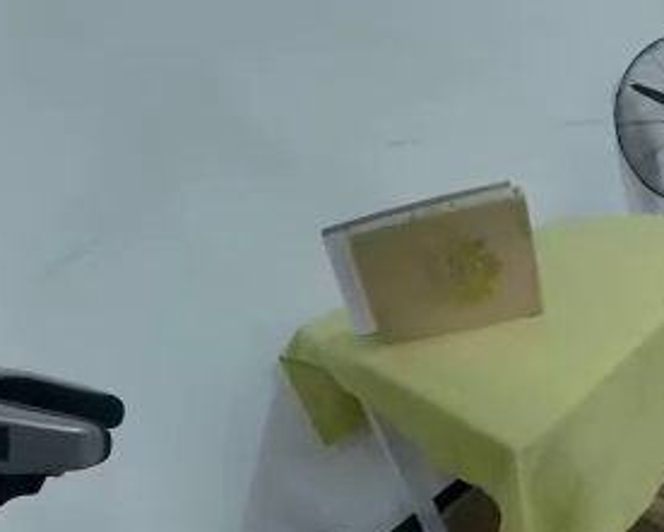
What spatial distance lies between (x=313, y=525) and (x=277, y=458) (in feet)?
0.78

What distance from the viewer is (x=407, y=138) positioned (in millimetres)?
941

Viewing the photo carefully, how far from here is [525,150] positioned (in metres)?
1.10

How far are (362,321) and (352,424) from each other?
1.269 ft

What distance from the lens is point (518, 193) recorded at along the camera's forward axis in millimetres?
397

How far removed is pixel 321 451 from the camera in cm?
84.6

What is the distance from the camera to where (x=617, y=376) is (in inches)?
9.70

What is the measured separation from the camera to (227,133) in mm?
792

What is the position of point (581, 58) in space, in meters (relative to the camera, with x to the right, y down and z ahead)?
(0.893, -0.901, 1.216)

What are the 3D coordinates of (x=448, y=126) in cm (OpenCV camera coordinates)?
(29.7, -39.6, 98.8)

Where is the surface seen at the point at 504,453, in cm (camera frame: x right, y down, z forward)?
(12.1, 13.5, 21.9)

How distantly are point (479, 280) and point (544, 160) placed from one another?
3.172 ft

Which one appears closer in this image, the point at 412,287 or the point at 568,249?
the point at 412,287

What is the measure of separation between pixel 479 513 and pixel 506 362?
939 mm

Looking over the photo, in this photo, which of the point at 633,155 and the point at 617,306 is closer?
the point at 617,306

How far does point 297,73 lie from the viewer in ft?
2.76

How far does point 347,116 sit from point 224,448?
79.6cm

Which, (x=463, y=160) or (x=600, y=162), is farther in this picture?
(x=600, y=162)

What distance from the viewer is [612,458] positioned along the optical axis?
252 mm

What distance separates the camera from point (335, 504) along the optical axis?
2.794 feet

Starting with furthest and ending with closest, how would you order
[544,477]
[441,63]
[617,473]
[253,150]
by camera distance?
[441,63], [253,150], [617,473], [544,477]

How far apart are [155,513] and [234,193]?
2.303 feet

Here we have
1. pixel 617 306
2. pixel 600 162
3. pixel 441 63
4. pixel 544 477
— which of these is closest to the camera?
pixel 544 477
